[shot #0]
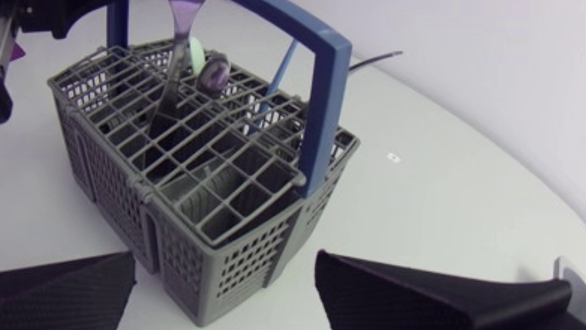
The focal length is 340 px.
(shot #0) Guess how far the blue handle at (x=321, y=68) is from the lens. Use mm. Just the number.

154

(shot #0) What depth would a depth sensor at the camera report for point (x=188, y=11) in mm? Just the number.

150

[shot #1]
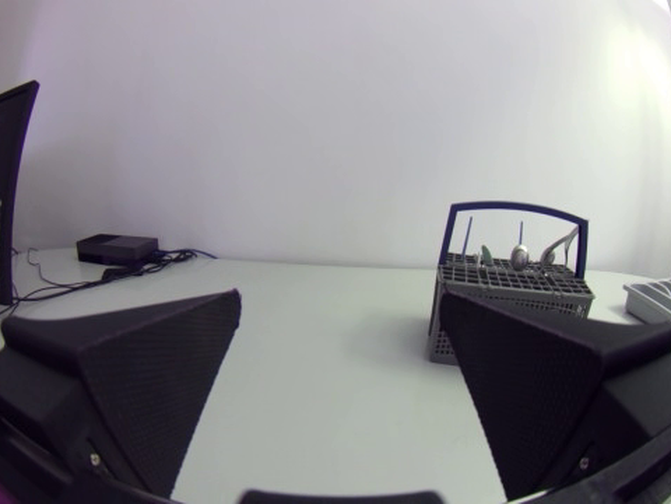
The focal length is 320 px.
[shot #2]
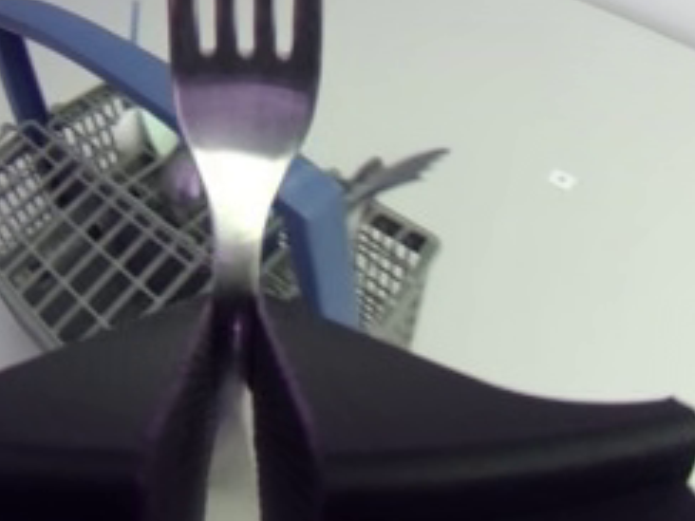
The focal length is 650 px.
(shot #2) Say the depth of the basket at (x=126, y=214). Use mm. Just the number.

280

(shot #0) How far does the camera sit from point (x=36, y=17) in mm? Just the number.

95

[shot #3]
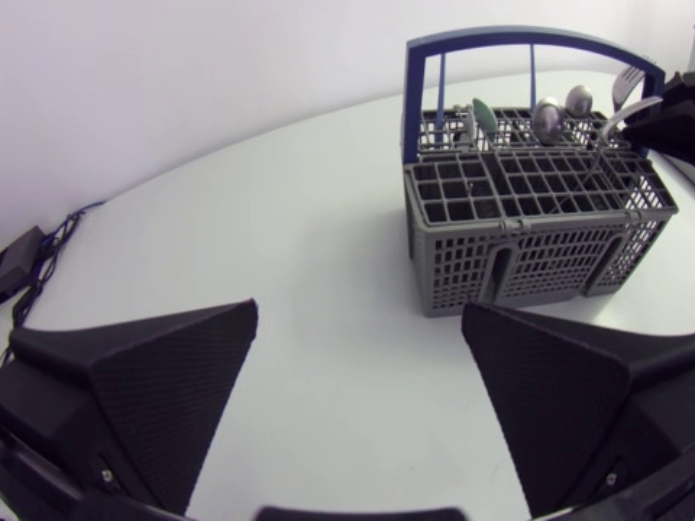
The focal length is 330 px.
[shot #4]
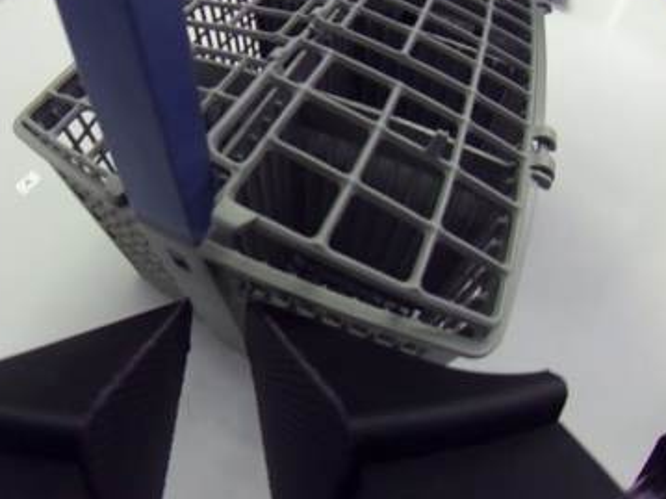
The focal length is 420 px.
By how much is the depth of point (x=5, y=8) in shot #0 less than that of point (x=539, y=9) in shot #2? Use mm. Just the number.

537

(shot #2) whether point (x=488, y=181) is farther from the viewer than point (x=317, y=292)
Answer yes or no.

yes

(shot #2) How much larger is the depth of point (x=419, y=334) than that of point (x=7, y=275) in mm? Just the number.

126

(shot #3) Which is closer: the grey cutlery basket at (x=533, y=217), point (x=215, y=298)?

grey cutlery basket at (x=533, y=217)

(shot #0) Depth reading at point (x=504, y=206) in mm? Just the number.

450

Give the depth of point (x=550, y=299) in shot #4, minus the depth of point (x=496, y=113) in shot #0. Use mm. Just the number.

-371

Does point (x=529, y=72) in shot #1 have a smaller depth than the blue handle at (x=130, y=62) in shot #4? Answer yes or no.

no

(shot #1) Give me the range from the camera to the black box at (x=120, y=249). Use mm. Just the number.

669

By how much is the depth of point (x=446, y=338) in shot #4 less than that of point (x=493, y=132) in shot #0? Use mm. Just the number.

527

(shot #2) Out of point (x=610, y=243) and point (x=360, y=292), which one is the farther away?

point (x=610, y=243)

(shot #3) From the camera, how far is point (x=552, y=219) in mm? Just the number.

176

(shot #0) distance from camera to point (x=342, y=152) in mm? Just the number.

240

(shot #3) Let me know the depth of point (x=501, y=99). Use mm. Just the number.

487

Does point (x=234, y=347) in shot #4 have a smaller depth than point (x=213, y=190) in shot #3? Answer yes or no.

yes

